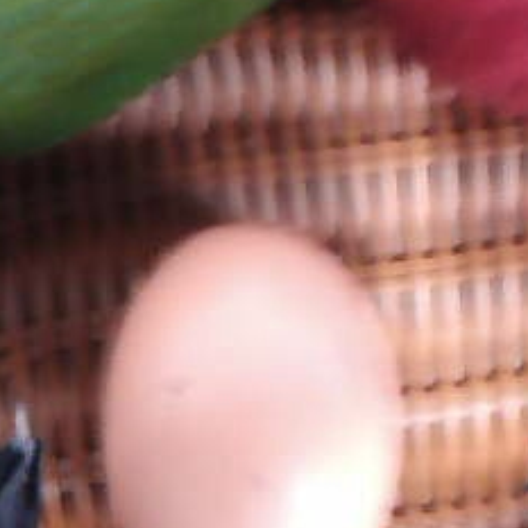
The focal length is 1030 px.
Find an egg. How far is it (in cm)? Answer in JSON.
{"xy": [252, 384], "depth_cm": 13.9}
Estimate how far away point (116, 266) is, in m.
0.175
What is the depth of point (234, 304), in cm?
14.0
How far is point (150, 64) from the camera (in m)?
0.143
